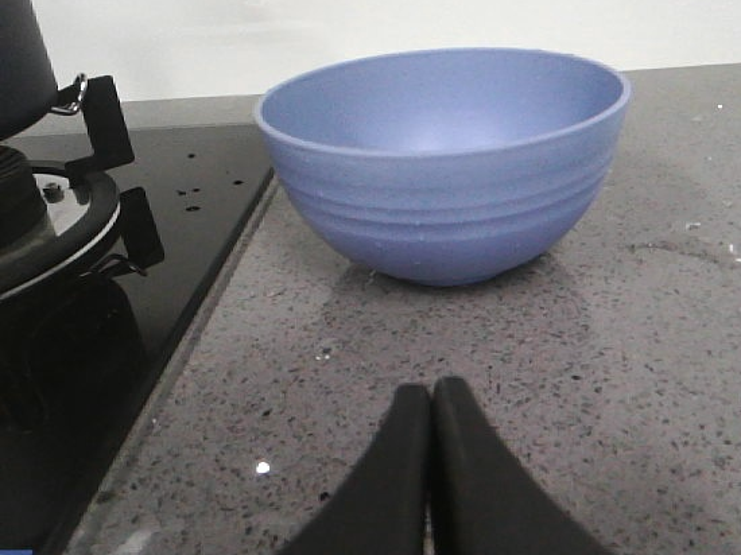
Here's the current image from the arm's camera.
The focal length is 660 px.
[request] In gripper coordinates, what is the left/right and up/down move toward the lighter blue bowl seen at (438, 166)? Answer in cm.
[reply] 0.2 right, then 2.3 up
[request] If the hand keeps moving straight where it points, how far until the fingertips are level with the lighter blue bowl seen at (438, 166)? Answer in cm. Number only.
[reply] 10.5
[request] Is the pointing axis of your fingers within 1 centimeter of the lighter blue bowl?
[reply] no
